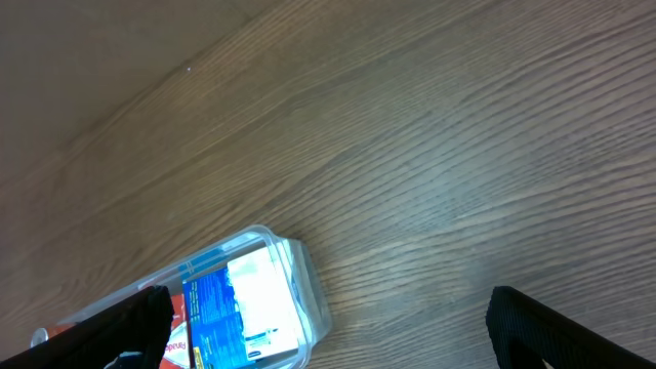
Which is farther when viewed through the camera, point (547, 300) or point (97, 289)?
point (97, 289)

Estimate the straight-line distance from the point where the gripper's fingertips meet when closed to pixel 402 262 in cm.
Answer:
27.7

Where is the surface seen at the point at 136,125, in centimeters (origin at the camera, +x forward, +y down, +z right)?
(54.8, -9.6, -31.2)

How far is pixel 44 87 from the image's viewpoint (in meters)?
0.487

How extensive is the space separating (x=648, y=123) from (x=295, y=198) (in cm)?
35.5

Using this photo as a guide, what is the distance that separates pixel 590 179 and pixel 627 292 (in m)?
0.100

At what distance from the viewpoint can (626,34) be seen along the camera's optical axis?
0.313 meters

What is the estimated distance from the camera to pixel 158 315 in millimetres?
89

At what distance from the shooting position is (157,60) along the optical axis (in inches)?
20.10

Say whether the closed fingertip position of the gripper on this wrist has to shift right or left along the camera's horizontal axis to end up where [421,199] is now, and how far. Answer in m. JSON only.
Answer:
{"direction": "right", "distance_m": 0.104}

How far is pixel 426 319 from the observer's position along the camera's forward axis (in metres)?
0.336

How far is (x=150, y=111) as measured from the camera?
0.540 m

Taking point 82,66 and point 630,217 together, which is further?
point 82,66

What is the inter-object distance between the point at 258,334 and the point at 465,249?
0.759 ft

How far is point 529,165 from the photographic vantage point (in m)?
0.325

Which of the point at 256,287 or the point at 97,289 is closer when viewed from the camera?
the point at 256,287

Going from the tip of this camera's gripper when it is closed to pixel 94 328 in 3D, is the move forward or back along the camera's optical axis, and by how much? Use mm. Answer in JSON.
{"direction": "back", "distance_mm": 27}

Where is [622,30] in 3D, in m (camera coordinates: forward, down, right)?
(0.315, -0.146, 0.284)

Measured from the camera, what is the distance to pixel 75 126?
582 millimetres

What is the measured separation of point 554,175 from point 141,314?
0.355m

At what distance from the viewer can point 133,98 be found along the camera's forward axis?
56.1 centimetres

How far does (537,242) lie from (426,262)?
104 millimetres

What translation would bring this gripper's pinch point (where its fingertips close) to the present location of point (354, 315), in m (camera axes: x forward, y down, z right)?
(0.269, 0.110, 0.032)

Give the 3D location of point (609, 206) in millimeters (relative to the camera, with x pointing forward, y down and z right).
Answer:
(296, 21, 255)

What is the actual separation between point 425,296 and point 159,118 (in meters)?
0.469

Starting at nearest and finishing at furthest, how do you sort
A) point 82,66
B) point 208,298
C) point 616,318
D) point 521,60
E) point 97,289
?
point 616,318, point 521,60, point 208,298, point 82,66, point 97,289

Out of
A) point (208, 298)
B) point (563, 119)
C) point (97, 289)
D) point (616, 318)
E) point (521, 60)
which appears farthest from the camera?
point (97, 289)
